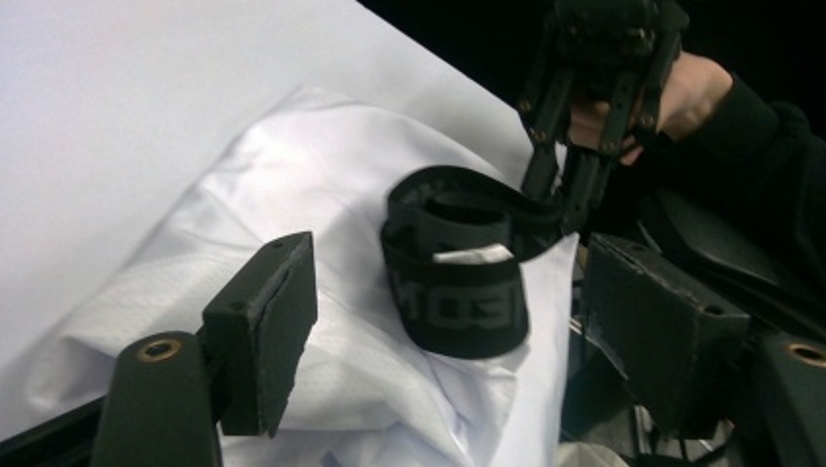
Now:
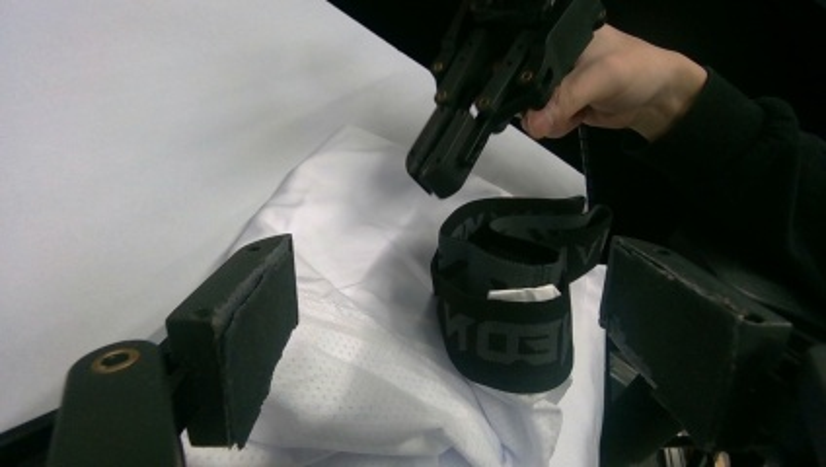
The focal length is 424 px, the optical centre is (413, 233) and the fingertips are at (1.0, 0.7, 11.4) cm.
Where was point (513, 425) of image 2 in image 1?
[468, 393]
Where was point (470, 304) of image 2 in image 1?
[419, 270]
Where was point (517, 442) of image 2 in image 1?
[472, 410]
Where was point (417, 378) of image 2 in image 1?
[365, 350]
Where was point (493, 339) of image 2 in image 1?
[445, 305]
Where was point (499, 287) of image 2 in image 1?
[447, 249]
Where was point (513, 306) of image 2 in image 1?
[463, 269]
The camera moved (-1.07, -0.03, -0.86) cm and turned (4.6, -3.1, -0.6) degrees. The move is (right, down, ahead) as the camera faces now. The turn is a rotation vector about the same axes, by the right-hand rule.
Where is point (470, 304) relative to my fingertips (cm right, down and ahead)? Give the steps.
Same point in image 1: (419, 270)
Lens distortion: small
Without the rotation = (419, 270) rotated by (-4.6, 3.1, 0.6) degrees = (442, 305)
Parallax in x = 442 - 470 = -28 px
Pixels from centre = 442 - 413 = 29 px
Depth = (focal length × move right - pixels from centre × move ahead) / parallax = (424 × (-1.07) - 29 × (-0.86)) / (-28) = (-453.68 - (-24.94)) / (-28) = -428.74 / (-28) = 15.3 cm
Right of the camera = (x - centre x) × depth / focal length = (470 - 413) × 15.3 / 424 = 2.1 cm
Down from the camera = (y - centre y) × depth / focal length = (304 - 233) × 15.3 / 424 = 2.6 cm
From the fingertips = (right, down, depth) - fingertips = (2.1, 2.6, 15.3) - (1.0, 0.7, 11.4) = (1.1, 1.9, 3.9) cm
Would the fingertips close on that exact spot? no
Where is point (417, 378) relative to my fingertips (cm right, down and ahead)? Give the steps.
Same point in image 1: (365, 350)
Lens distortion: small
Without the rotation = (365, 350) rotated by (-4.6, 3.1, 0.6) degrees = (386, 386)
Parallax in x = 386 - 417 = -31 px
Pixels from centre = 386 - 413 = -27 px
Depth = (focal length × move right - pixels from centre × move ahead) / parallax = (424 × (-1.07) - (-27) × (-0.86)) / (-31) = (-453.68 - 23.22) / (-31) = -476.9 / (-31) = 15.4 cm
Right of the camera = (x - centre x) × depth / focal length = (417 - 413) × 15.4 / 424 = 0.1 cm
Down from the camera = (y - centre y) × depth / focal length = (378 - 233) × 15.4 / 424 = 5.3 cm
From the fingertips = (right, down, depth) - fingertips = (0.1, 5.3, 15.4) - (1.0, 0.7, 11.4) = (-0.9, 4.6, 4.0) cm
Would the fingertips close on that exact spot? no
